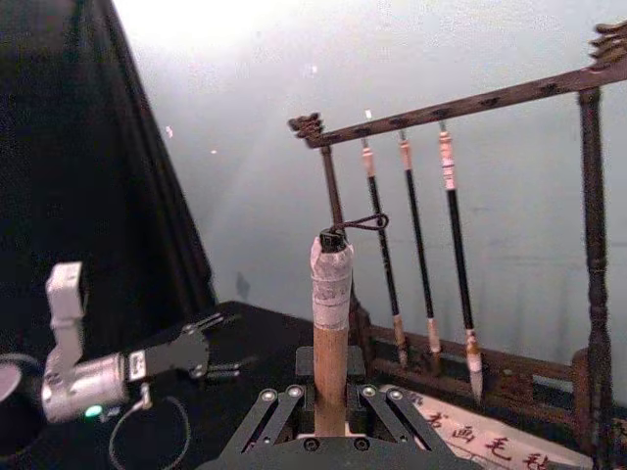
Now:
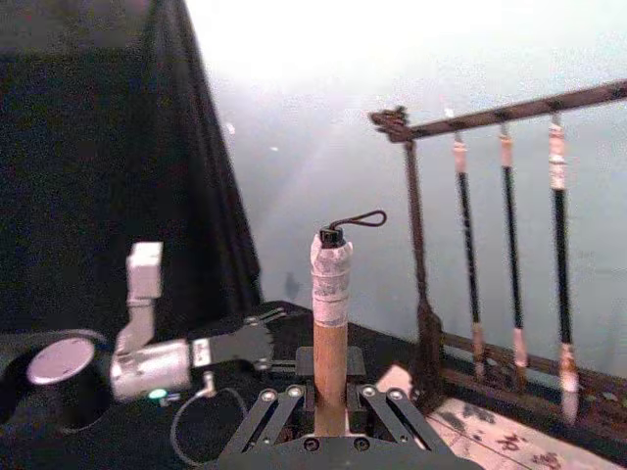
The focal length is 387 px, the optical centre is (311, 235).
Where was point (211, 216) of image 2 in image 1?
[156, 221]
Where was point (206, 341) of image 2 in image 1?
[142, 353]
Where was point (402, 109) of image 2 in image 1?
[317, 115]
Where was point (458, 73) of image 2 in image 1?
[374, 77]
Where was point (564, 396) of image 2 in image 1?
[472, 376]
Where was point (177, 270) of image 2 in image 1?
[124, 278]
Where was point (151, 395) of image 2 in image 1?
[87, 412]
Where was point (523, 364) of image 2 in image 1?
[437, 350]
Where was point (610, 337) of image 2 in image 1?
[518, 316]
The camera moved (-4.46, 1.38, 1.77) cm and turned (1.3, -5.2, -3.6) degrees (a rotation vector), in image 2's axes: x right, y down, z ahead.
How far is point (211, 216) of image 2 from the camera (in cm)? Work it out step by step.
Match in image 1: (156, 221)
Lens distortion: small
Without the rotation = (156, 221) rotated by (-1.3, 5.2, 3.6) degrees = (196, 222)
Parallax in x = 196 - 211 = -15 px
Pixels from centre = 196 - 311 = -115 px
Depth = (focal length * move right - pixels from centre * move ahead) / parallax = (387 * (-4.46) - (-115) * 1.77) / (-15) = (-1726.02 - (-203.55)) / (-15) = -1522.47 / (-15) = 101.5 cm
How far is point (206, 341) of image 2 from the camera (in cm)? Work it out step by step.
Match in image 1: (142, 353)
Lens distortion: small
Without the rotation = (142, 353) rotated by (-1.3, 5.2, 3.6) degrees = (174, 349)
Parallax in x = 174 - 206 = -32 px
Pixels from centre = 174 - 311 = -137 px
Depth = (focal length * move right - pixels from centre * move ahead) / parallax = (387 * (-4.46) - (-137) * 1.77) / (-32) = (-1726.02 - (-242.49)) / (-32) = -1483.53 / (-32) = 46.4 cm
